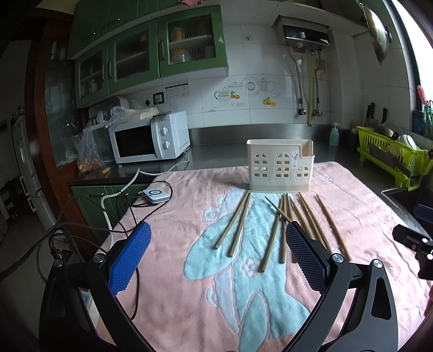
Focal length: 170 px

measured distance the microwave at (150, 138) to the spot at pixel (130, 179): 25 centimeters
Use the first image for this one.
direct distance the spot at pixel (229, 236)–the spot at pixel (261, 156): 23 centimeters
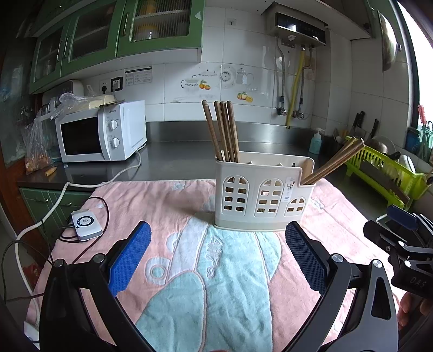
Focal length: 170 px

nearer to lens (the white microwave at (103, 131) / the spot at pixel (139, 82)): the white microwave at (103, 131)
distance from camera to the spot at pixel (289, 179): 27 centimeters
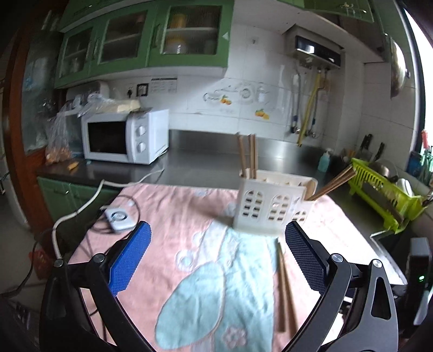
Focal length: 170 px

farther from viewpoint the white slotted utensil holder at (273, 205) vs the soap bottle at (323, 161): the soap bottle
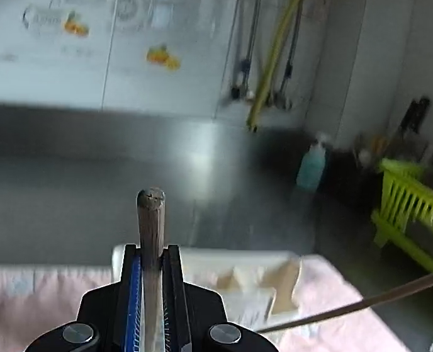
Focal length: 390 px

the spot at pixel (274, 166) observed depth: 126 centimeters
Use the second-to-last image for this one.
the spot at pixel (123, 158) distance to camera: 71 centimeters
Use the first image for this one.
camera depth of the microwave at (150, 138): 84 centimeters
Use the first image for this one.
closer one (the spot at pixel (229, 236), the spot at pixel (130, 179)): the spot at pixel (229, 236)
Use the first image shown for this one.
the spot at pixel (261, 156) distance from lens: 44 centimeters
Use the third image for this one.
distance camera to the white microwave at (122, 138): 67 centimeters
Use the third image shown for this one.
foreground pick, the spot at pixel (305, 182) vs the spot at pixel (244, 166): the spot at pixel (244, 166)
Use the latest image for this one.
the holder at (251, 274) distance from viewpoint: 41 centimeters
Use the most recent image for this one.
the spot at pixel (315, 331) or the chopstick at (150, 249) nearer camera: the chopstick at (150, 249)
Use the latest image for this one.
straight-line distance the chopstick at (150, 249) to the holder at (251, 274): 31 centimeters
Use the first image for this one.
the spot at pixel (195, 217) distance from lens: 40 centimeters
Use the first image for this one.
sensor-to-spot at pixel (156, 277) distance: 24 centimeters
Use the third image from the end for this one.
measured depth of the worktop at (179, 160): 68 centimeters
